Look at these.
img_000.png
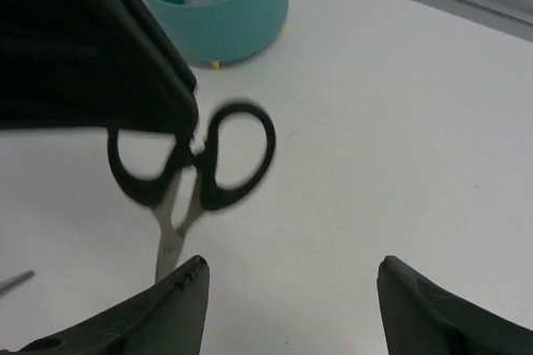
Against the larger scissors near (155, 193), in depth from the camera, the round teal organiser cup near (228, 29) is farther.
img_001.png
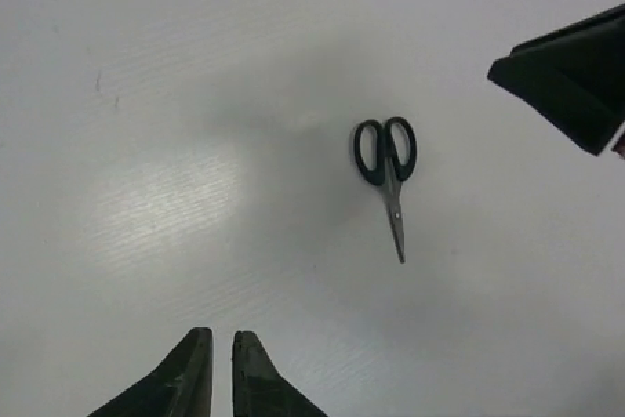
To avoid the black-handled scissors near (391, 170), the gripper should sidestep left.
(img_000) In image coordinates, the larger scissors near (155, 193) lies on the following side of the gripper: left.
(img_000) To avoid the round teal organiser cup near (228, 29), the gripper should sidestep right.
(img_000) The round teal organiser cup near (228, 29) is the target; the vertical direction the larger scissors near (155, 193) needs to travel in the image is up.
